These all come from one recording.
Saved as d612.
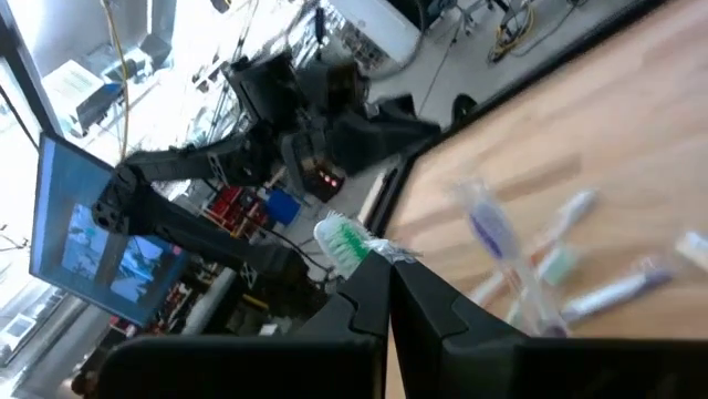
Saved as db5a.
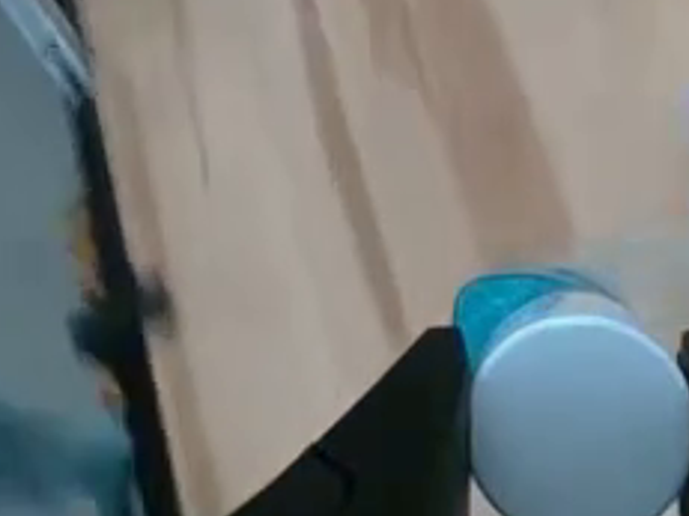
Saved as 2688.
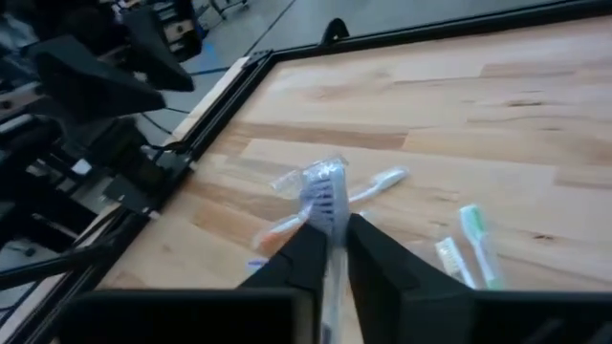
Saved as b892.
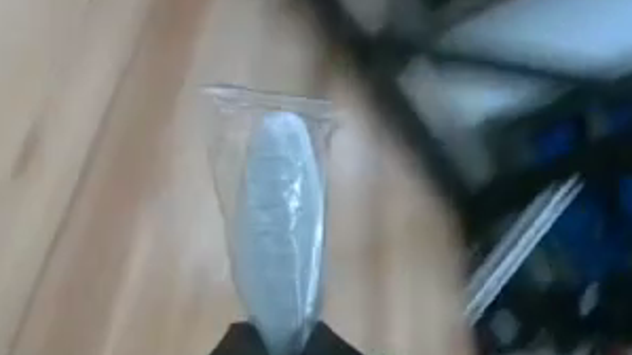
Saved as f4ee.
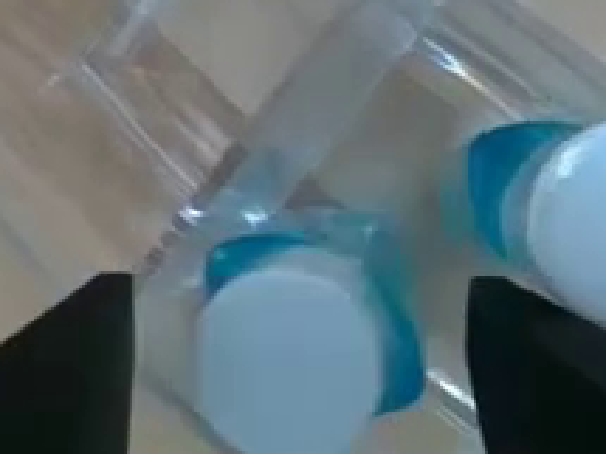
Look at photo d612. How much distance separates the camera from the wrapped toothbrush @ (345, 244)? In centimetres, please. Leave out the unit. 12.6
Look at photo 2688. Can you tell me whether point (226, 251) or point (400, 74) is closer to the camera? point (226, 251)
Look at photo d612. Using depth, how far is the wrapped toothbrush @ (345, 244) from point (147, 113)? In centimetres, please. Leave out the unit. 497.6
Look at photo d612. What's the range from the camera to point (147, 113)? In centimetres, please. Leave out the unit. 430.3
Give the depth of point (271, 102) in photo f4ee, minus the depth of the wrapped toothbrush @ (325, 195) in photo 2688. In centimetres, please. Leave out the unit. 10.1
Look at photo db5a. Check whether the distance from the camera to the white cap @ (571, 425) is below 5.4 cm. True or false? false
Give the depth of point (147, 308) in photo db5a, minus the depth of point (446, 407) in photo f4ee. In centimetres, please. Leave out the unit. 32.4
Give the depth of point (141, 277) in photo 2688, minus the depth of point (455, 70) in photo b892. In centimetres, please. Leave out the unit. -15.8
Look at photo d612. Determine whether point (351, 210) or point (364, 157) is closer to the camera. point (364, 157)
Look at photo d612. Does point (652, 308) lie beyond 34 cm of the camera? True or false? false
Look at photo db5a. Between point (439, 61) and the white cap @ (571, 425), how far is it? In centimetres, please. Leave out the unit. 40.5
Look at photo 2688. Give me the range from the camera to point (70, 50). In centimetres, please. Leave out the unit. 19.8
